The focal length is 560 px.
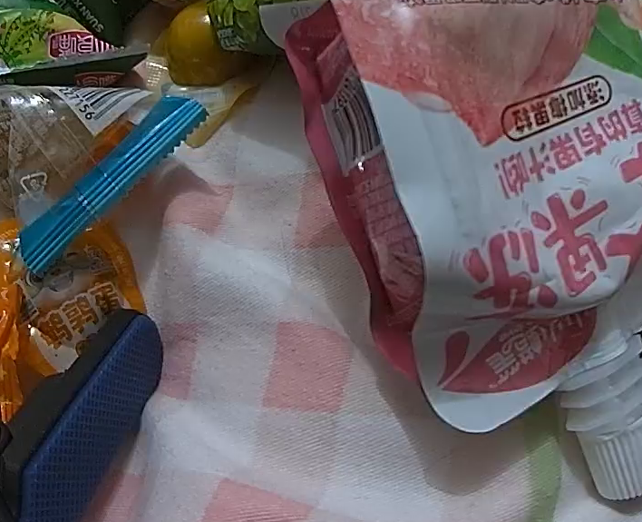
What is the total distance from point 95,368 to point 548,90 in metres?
0.086

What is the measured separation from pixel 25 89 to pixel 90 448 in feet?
0.252

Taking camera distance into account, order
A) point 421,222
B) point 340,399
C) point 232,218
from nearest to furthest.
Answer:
point 421,222, point 340,399, point 232,218

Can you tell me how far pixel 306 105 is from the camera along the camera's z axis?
95mm

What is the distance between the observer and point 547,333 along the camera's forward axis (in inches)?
3.15

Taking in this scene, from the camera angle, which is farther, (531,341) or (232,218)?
(232,218)

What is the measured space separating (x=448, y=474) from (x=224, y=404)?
4.1 centimetres

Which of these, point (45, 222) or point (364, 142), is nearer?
point (364, 142)

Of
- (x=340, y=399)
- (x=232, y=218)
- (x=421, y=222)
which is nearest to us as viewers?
(x=421, y=222)

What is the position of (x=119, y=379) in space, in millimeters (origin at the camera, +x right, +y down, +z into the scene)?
(-36, 22, 93)

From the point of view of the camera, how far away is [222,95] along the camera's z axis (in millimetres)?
134

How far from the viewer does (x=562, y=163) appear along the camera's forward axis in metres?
0.074

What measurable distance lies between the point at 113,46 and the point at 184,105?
0.142 feet

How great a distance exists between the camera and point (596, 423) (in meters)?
0.080

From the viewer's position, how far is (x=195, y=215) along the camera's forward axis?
4.72 inches

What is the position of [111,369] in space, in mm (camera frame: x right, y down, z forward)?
(-36, 20, 91)

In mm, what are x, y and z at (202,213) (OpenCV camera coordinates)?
(-26, -10, 120)

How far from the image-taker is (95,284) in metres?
0.108

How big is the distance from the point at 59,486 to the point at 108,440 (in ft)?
0.051

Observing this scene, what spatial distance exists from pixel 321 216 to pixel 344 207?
0.026 meters

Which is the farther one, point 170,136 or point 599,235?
point 170,136

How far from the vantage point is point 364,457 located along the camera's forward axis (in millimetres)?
89

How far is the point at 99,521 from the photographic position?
8.7 centimetres
